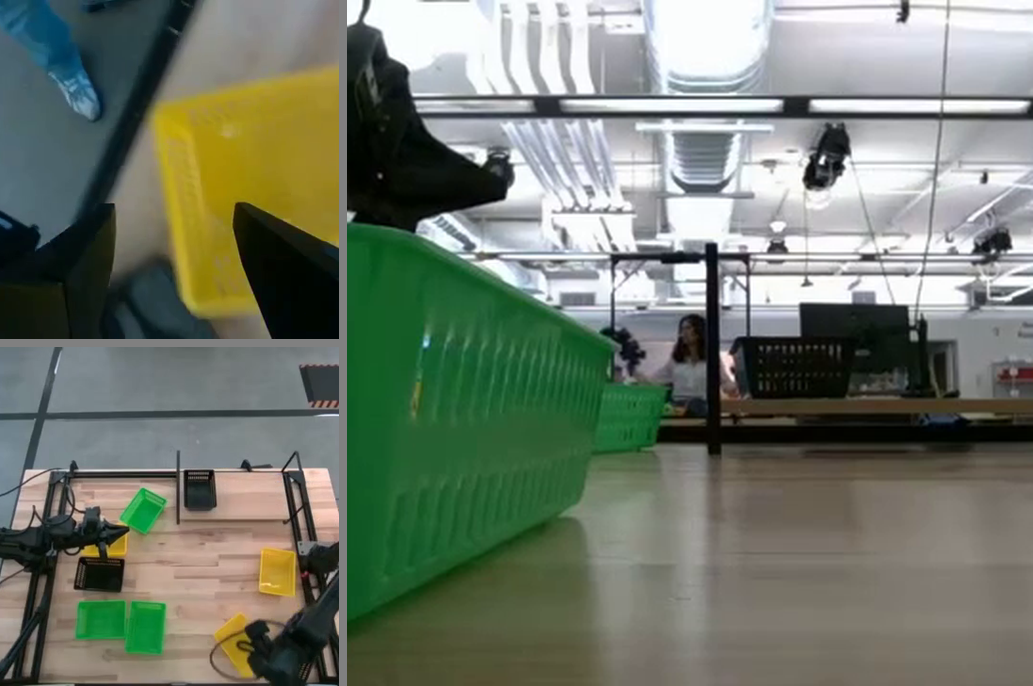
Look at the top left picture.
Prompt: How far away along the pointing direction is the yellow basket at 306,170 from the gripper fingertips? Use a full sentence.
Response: Counting only the direction the gripper points, the yellow basket at 306,170 is ahead of the jaw tips by 10.0 centimetres.

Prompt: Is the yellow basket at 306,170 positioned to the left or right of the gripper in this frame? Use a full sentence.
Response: Relative to the end effector, the yellow basket at 306,170 falls on the right.

